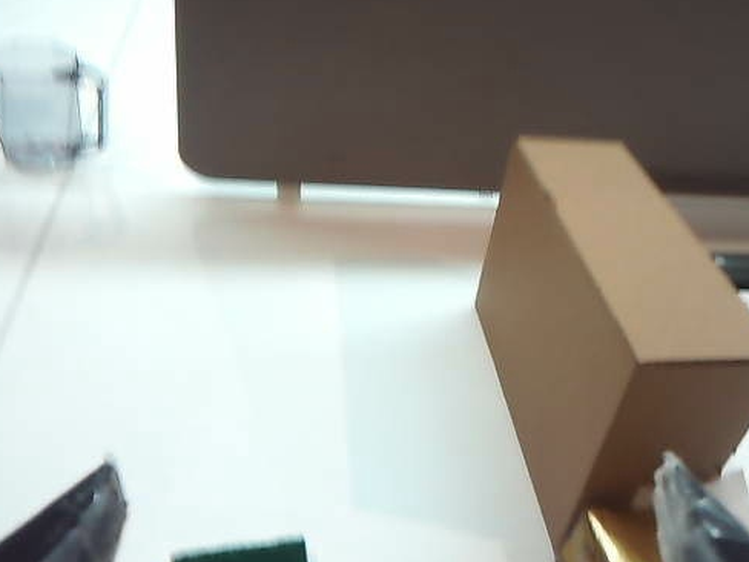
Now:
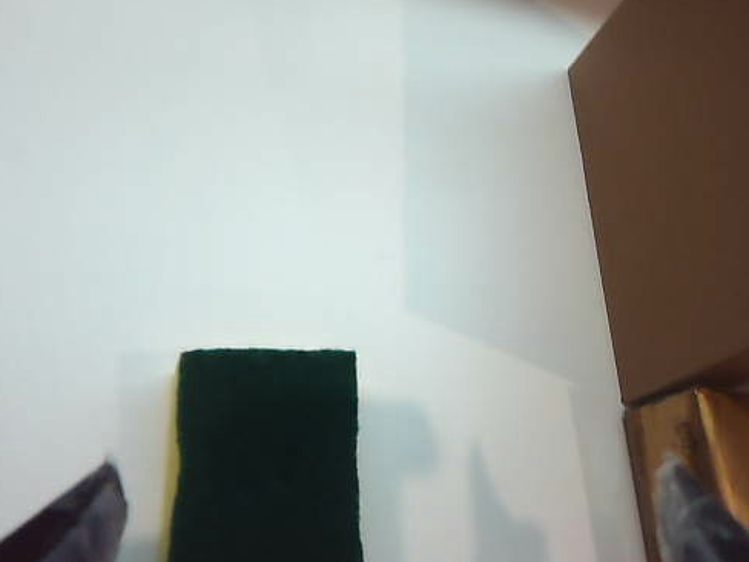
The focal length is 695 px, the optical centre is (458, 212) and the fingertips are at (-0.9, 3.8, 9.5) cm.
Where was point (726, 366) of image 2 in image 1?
[596, 483]
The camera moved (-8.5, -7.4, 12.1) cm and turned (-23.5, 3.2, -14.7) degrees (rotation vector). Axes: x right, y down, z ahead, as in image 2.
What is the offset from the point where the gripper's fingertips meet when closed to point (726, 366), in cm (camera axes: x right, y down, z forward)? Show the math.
Match in image 1: (596, 483)
Lens distortion: small
Without the rotation = (596, 483) rotated by (23.5, -3.2, 14.7) degrees = (515, 206)
Parallax in x = 515 - 726 = -211 px
Pixels from centre = 515 - 458 = 57 px
Depth = (focal length · move right - pixels from centre · move ahead) / parallax = (695 · (-8.5) - 57 · 12.1) / (-211) = (-5907.5 - 689.7) / (-211) = -6597.2 / (-211) = 31.3 cm
Right of the camera = (x - centre x) · depth / focal length = (726 - 458) · 31.3 / 695 = 12.1 cm
Down from the camera = (y - centre y) · depth / focal length = (366 - 212) · 31.3 / 695 = 6.9 cm
From the fingertips = (right, down, depth) - fingertips = (12.1, 6.9, 31.3) - (-0.9, 3.8, 9.5) = (13.0, 3.1, 21.8) cm
Between the fingers? no
